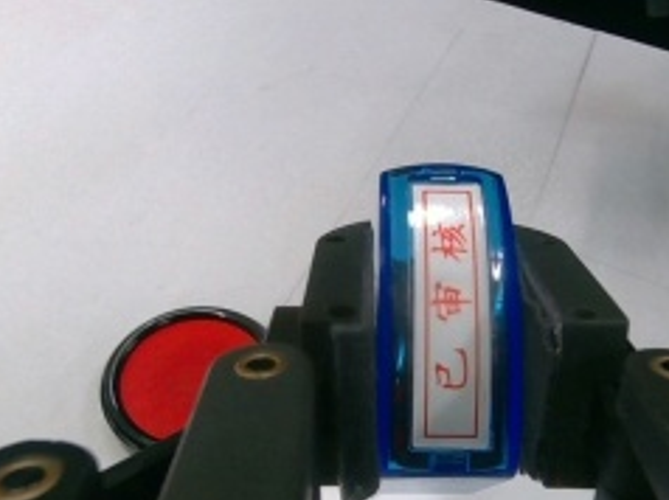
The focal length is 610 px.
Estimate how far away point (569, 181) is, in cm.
35.2
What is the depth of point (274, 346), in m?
0.081
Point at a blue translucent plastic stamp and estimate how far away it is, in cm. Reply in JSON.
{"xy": [448, 290], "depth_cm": 7.9}
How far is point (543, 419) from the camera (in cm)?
8.2
